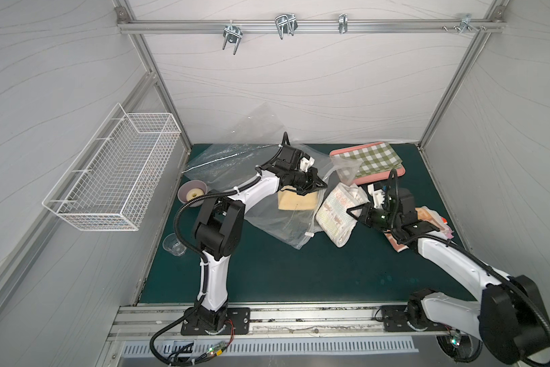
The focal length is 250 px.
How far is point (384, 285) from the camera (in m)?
0.829
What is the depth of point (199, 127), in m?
1.178
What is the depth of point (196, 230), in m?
0.546
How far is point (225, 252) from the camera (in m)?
0.524
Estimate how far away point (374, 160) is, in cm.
117.4
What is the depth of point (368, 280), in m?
0.833
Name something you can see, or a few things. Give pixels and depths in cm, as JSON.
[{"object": "clear plastic cup", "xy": [170, 243], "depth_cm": 88.1}]
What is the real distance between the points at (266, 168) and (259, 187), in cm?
10.2
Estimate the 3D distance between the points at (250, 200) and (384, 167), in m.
0.766
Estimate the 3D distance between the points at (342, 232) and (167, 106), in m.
0.887
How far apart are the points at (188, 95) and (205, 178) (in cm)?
36.6
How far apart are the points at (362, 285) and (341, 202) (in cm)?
28.3
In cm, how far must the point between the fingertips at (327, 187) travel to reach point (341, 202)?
7.4
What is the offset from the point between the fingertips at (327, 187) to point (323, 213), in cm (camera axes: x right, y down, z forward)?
-1.2, 9.8, 1.7
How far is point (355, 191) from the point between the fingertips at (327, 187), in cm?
10.1
